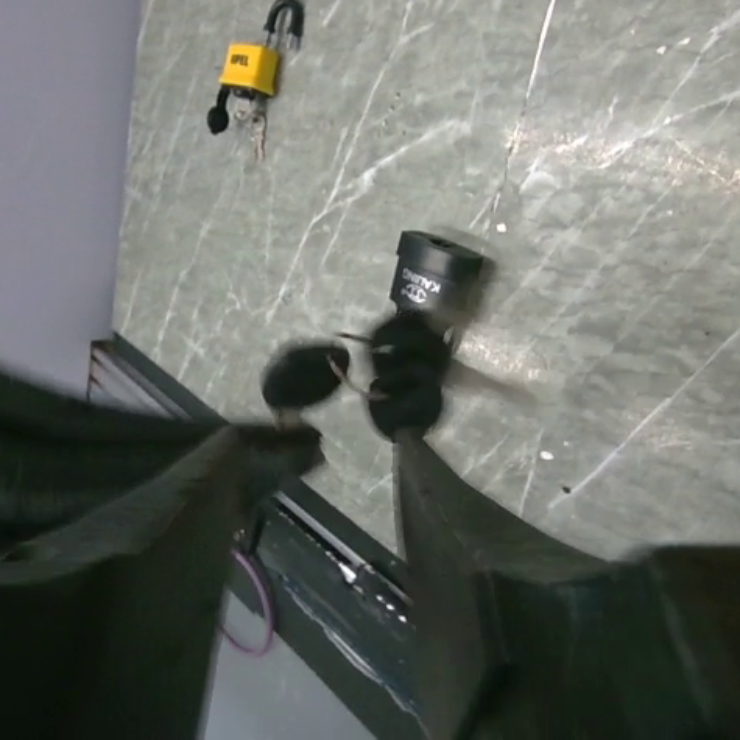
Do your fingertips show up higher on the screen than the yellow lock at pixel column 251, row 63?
no
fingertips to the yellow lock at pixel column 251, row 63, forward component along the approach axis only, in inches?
~16.8in
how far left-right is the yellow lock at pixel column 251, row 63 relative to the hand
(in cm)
7.1cm to the left
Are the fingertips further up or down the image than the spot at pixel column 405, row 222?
down
